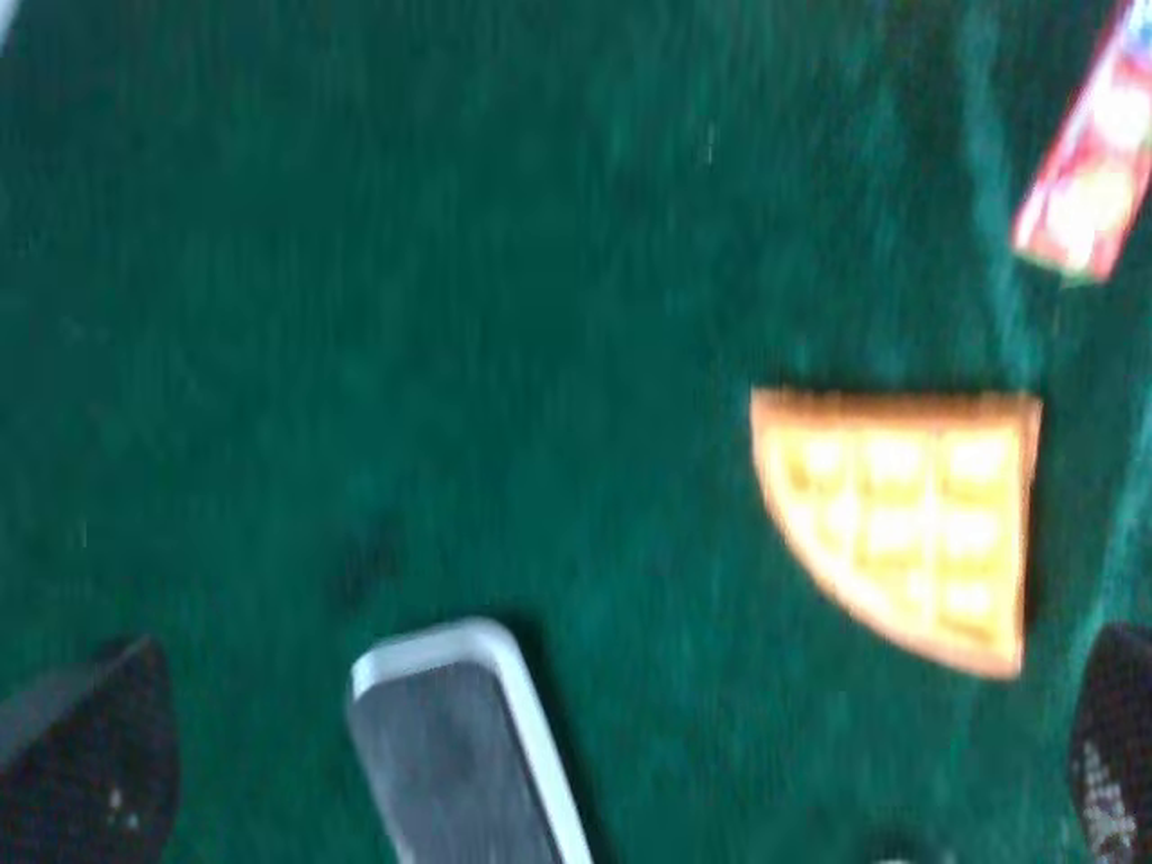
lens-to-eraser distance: 37 cm
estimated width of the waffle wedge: 8 cm
